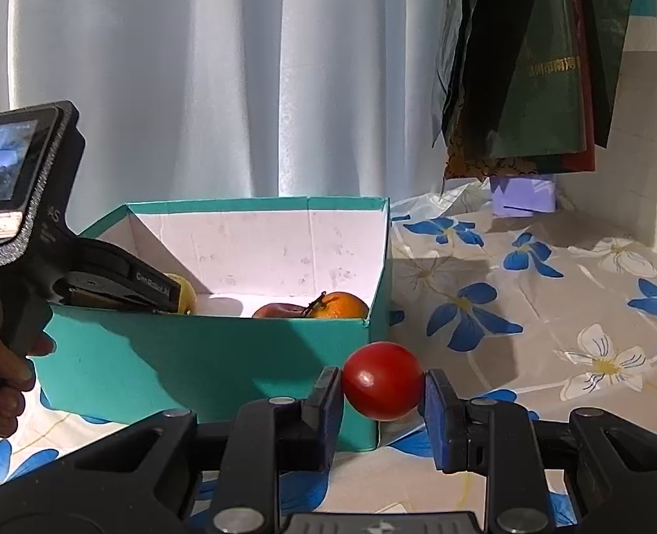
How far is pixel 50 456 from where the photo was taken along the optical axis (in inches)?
12.28

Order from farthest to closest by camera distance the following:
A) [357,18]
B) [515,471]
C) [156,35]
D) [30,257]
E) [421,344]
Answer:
[357,18] → [156,35] → [421,344] → [30,257] → [515,471]

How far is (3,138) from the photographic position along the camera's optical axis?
0.185m

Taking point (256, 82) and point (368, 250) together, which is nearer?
point (368, 250)

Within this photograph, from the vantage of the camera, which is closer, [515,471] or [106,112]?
[515,471]

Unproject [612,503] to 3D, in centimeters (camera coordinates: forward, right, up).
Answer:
(5.2, 3.8, -3.3)

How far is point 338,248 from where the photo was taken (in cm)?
47.3

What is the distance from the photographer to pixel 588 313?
0.426 metres

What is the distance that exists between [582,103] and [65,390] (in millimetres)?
501

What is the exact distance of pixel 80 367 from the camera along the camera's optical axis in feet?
1.063

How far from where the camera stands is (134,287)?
0.812 ft

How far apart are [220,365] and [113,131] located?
1.239 ft

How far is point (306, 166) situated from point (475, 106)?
9.81 inches

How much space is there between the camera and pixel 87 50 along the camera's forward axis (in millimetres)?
465

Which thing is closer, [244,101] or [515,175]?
[515,175]

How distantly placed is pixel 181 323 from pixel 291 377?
0.074 metres

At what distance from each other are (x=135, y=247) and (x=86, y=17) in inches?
10.84

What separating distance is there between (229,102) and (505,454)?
1.851 feet

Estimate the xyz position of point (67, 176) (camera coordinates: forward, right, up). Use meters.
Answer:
(0.201, -0.124, 0.042)

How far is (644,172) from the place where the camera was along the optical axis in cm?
51.0

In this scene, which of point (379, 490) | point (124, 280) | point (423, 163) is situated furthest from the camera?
point (423, 163)

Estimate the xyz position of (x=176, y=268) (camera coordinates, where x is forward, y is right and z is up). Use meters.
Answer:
(0.514, -0.168, -0.002)

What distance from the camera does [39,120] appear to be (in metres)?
0.190
